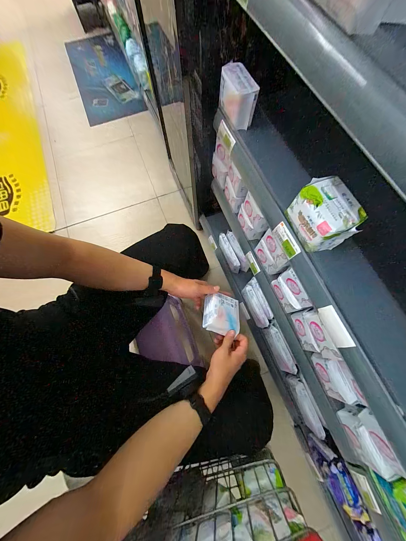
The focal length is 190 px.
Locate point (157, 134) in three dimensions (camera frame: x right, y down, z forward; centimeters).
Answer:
(-29.9, -89.7, 126.8)

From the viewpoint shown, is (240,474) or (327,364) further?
(327,364)

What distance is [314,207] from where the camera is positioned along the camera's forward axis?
338 millimetres

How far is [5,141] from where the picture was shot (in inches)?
53.64

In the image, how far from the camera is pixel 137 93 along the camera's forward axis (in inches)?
55.29

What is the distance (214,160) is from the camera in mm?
695

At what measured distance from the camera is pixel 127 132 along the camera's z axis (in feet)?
4.40

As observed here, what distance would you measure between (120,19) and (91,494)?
205.3 centimetres

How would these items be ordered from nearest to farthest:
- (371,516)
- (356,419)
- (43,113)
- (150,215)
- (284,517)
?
(284,517) → (356,419) → (371,516) → (150,215) → (43,113)

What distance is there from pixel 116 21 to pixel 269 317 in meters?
2.00

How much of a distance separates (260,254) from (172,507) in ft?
2.05

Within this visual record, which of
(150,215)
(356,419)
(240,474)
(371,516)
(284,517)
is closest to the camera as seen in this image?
(284,517)

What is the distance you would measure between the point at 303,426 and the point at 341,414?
28.6cm

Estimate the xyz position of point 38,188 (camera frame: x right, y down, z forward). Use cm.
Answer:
(-111.1, -55.4, 130.0)

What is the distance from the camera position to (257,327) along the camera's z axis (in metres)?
0.83

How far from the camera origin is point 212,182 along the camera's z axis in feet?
2.53

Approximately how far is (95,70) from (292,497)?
2.41 metres

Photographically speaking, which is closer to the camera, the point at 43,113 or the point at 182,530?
the point at 182,530

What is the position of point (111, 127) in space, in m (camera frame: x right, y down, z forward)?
(-0.656, -1.026, 1.374)

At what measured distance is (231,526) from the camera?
30.6 cm

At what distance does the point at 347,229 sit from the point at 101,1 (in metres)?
2.31

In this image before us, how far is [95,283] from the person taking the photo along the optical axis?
1.417 feet
